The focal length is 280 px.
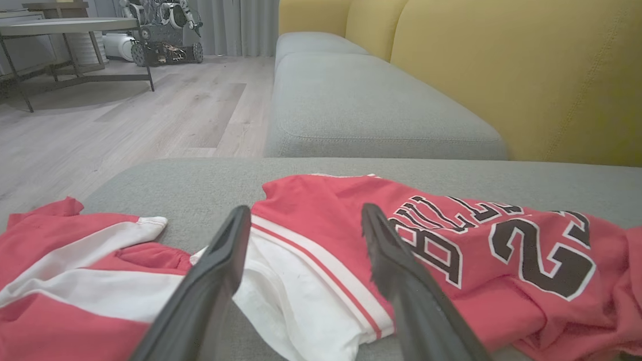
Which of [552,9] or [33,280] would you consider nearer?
[33,280]

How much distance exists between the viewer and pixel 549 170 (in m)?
0.44

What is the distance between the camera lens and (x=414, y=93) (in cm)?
82.3

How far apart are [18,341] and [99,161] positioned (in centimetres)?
123.0

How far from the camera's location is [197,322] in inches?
2.53

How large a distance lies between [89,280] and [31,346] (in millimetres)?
40

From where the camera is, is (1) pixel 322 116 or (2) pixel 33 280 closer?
(2) pixel 33 280

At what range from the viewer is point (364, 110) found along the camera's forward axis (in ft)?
2.24

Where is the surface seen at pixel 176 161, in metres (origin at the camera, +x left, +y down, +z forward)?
(0.223, -0.029, 0.421)

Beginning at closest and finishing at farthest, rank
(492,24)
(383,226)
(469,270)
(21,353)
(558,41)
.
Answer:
(383,226), (21,353), (469,270), (558,41), (492,24)

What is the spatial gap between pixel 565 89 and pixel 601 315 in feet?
1.94

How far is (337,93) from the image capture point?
0.77 m

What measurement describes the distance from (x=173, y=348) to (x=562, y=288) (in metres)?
0.25

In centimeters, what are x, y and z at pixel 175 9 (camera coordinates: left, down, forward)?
(143.6, -169.1, 269.0)

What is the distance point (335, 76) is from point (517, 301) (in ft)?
2.90

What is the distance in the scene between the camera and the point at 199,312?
0.07 metres

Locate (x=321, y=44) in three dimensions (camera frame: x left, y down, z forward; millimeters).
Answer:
(0, -870, 1821)

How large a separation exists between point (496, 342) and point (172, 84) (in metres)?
2.50

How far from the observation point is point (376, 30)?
5.665 ft

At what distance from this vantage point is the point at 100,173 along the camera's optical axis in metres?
1.01

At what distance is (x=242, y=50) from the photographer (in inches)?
133.32

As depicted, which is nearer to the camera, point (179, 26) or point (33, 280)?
point (33, 280)

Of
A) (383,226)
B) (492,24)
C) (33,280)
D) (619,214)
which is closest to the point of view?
(383,226)
